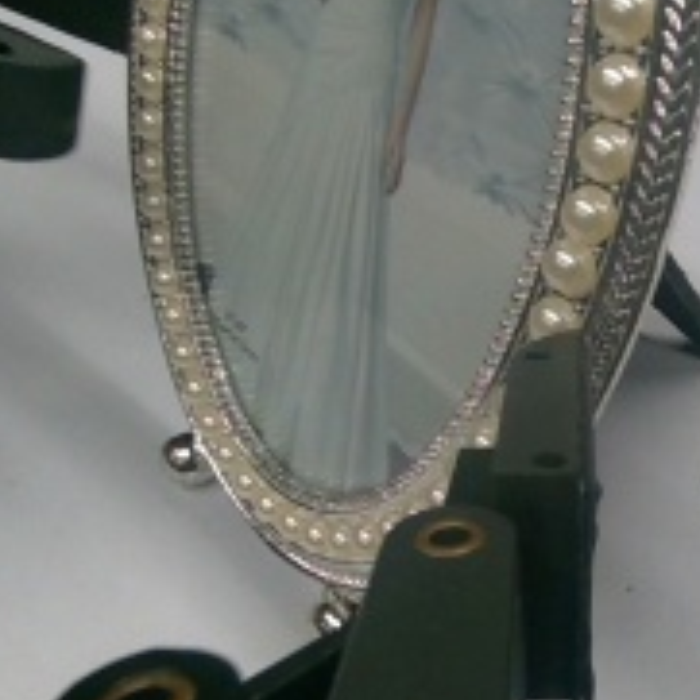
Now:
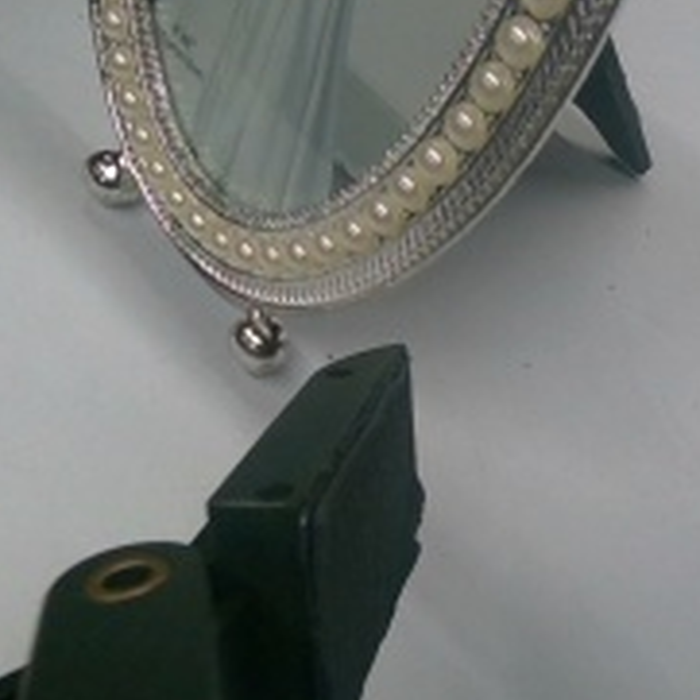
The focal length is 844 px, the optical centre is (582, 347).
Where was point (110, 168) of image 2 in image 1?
[184, 451]
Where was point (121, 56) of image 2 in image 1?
[183, 348]
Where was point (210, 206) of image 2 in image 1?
[277, 489]
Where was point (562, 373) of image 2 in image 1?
[664, 589]
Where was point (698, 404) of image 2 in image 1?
out of view
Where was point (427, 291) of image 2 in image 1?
hidden
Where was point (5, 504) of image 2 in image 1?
out of view
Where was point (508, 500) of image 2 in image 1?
out of view
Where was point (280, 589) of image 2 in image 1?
on the gripper
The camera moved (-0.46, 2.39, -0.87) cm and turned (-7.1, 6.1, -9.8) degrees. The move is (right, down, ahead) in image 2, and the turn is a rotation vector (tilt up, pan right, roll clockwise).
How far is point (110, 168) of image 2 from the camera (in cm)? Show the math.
Same point in image 1: (184, 451)
Lens distortion: small
Without the rotation = (184, 451) rotated by (7.1, -6.1, 9.8) degrees = (66, 268)
Shift in y = 268 - 168 = 100 px
Pixels from centre = 268 - 347 = -79 px
Depth = (focal length * move down - pixels from centre * move ahead) / shift = (844 * 2.39 - (-79) * (-0.87)) / 100 = (2017.16 - 68.73) / 100 = 1948.43 / 100 = 19.5 cm
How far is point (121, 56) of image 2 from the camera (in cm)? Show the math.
Same point in image 1: (183, 348)
Lens distortion: small
Without the rotation = (183, 348) rotated by (7.1, -6.1, 9.8) degrees = (76, 159)
Shift in y = 159 - 56 = 103 px
Pixels from centre = 159 - 347 = -188 px
Depth = (focal length * move down - pixels from centre * move ahead) / shift = (844 * 2.39 - (-188) * (-0.87)) / 103 = (2017.16 - 163.56) / 103 = 1853.6 / 103 = 18.0 cm
